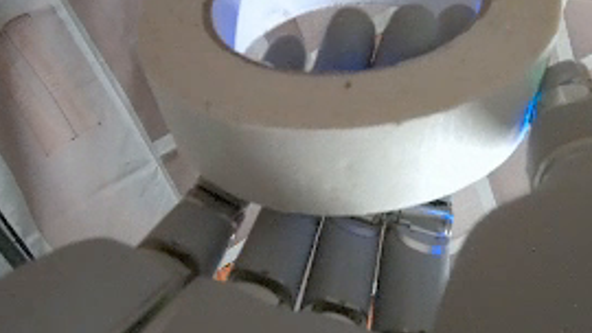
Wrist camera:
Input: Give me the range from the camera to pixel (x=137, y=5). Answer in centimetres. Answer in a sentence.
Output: From the viewpoint of this photo, pixel (x=137, y=5) is 59.0 cm away.
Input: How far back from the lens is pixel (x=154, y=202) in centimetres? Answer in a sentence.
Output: Pixel (x=154, y=202) sits 64.7 cm from the camera.
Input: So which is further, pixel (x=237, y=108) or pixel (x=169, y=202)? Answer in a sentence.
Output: Comparing how far pixel (x=237, y=108) and pixel (x=169, y=202) are from the camera, the farther is pixel (x=169, y=202).
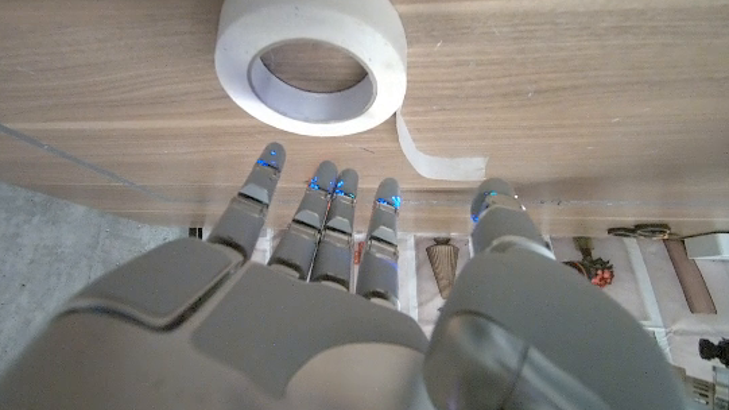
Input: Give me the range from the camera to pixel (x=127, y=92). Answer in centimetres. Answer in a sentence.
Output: From the viewpoint of this photo, pixel (x=127, y=92) is 23.2 cm away.
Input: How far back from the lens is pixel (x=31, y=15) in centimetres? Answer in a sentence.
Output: Pixel (x=31, y=15) sits 16.6 cm from the camera.
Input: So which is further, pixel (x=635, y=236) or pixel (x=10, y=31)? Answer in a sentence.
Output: Comparing how far pixel (x=635, y=236) and pixel (x=10, y=31) are from the camera, the farther is pixel (x=635, y=236).
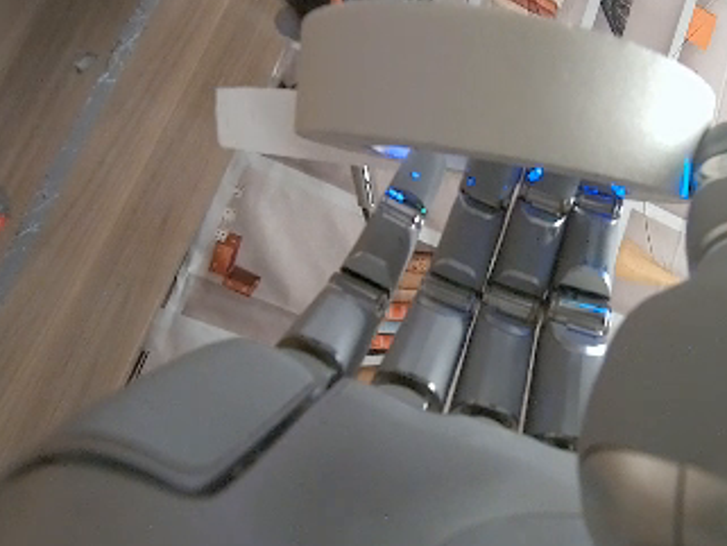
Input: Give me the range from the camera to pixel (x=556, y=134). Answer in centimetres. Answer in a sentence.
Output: From the viewpoint of this photo, pixel (x=556, y=134) is 8.7 cm away.
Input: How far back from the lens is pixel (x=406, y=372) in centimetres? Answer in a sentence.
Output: Pixel (x=406, y=372) sits 11.3 cm from the camera.
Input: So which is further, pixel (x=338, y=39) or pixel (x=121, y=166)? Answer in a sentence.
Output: Comparing how far pixel (x=338, y=39) and pixel (x=121, y=166) are from the camera, the farther is pixel (x=121, y=166).
